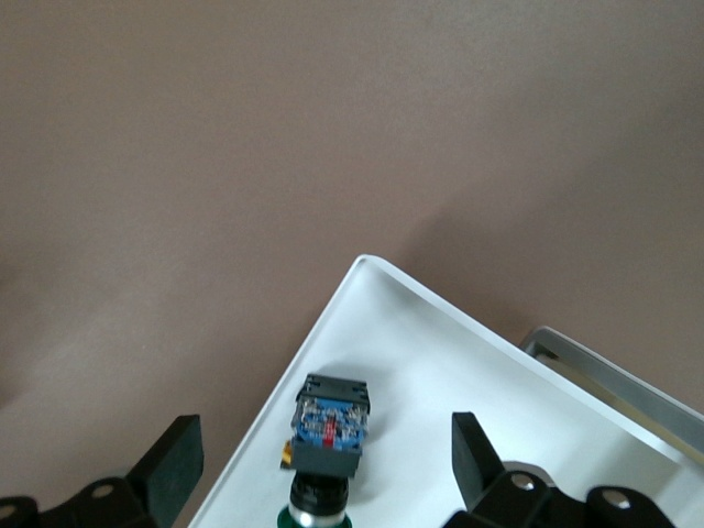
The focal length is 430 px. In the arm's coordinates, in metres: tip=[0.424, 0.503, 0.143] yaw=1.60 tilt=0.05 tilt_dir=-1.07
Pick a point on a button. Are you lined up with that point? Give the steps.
Button: at (326, 435)
Where the gripper would land: (337, 364)
Offset right in the picture ≈ -0.005 m
Offset up in the picture ≈ -0.028 m
Picture right, in the arm's axes = (cos(yaw), sin(yaw)) = (cos(1.60), sin(1.60)) = (-0.029, 1.000)
Picture up, in the arm's axes = (-sin(yaw), cos(yaw)) = (-1.000, -0.029)
Move = offset right * picture right + offset up * picture up = -0.005 * (-0.029, 1.000) + (-0.028) * (-1.000, -0.029) = (0.028, -0.004) m
New position = tip + move = (0.424, 0.503) + (0.028, -0.004) = (0.452, 0.499) m
Length of the move = sqrt(0.028^2 + (-0.004)^2) = 0.028 m
Lined up (within 0.02 m)? 0.028 >= 0.02, so no
